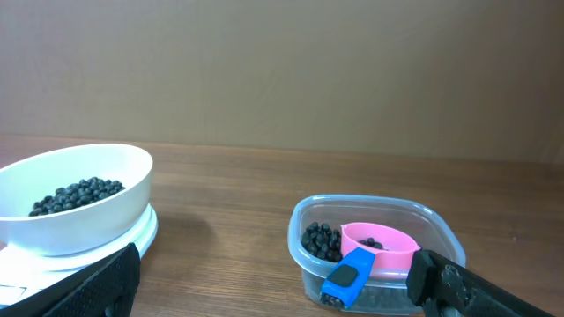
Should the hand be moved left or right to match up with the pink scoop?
right
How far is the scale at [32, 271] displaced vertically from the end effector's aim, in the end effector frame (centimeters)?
down by 15.4
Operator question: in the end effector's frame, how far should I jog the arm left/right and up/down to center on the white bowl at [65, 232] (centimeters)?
left by 19.7, then down by 10.0
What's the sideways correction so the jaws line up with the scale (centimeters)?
left by 25.2
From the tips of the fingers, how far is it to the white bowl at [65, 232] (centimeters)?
25.9
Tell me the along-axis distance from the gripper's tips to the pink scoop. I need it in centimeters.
12.3
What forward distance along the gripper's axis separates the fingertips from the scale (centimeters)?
14.0
